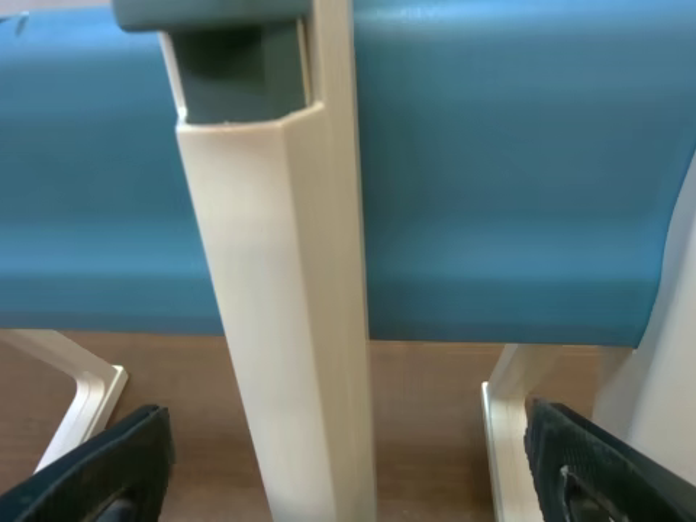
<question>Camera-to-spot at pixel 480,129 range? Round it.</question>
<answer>4 inches</answer>
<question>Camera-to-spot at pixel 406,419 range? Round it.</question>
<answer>13 inches</answer>
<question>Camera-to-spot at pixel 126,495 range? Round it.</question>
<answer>3 inches</answer>
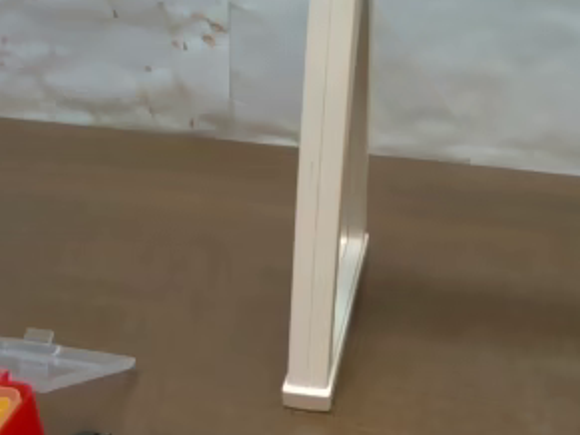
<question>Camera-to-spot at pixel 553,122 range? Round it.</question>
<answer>23 inches</answer>
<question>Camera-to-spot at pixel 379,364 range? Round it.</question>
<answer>15 inches</answer>
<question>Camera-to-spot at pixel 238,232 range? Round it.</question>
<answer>20 inches</answer>
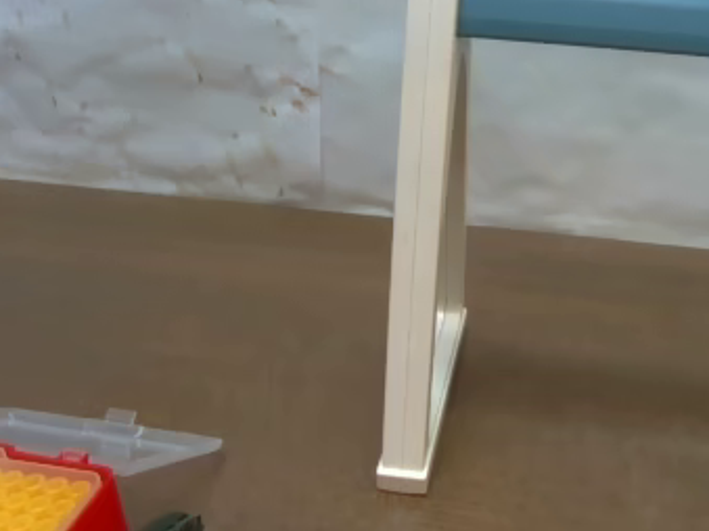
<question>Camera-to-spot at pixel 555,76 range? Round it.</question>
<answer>23 inches</answer>
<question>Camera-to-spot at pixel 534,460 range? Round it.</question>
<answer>14 inches</answer>
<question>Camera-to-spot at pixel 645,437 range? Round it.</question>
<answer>14 inches</answer>
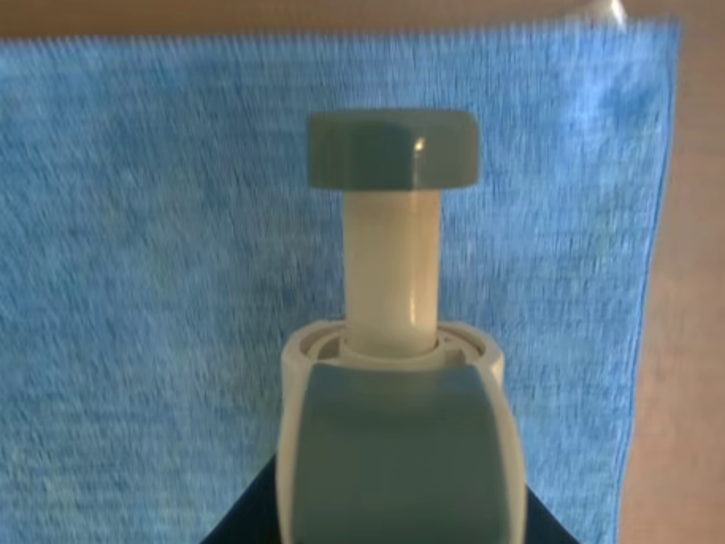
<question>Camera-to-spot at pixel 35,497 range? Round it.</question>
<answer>8 inches</answer>
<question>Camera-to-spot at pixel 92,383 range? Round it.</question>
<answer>7 inches</answer>
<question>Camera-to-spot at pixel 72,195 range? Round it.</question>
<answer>7 inches</answer>
